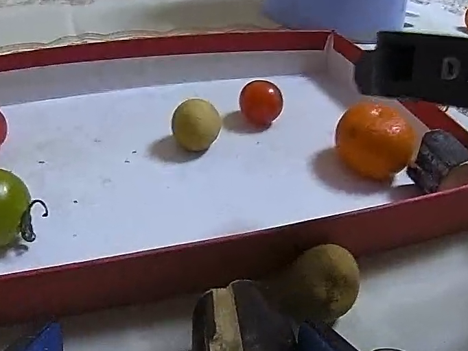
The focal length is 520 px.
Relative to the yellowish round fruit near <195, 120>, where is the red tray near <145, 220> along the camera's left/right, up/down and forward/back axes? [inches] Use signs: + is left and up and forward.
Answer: (+0.9, -2.0, -1.4)
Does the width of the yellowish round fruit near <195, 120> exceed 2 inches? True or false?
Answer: false
